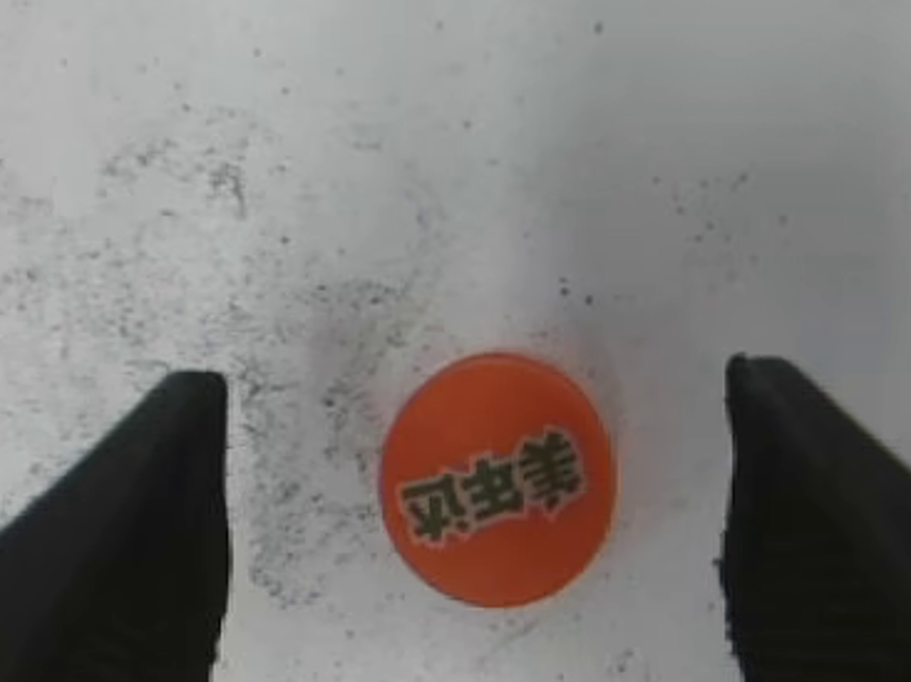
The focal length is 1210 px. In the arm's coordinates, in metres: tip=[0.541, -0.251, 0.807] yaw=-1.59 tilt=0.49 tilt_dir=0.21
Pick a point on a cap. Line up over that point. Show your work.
Cap: pixel (500, 479)
Where the gripper would land: (497, 434)
Error right in the image ≈ 0.000 m
Error up in the image ≈ -0.005 m
Image right, in the arm's axes = (cos(yaw), sin(yaw)) = (cos(-1.59), sin(-1.59)) = (-0.019, -1.000)
Image up, in the arm's axes = (-sin(yaw), cos(yaw)) = (1.000, -0.019)
Move = error right × image right + error up × image up = 0.000 × (-0.019, -1.000) + (-0.005) × (1.000, -0.019) = (-0.005, 0.000) m
Target = tip + move = (0.541, -0.251) + (-0.005, 0.000) = (0.536, -0.251) m
Length of the move = √((-0.005)² + 0.000²) = 0.005 m
Already lined up (within 0.02 m)? 0.005 < 0.02, so yes
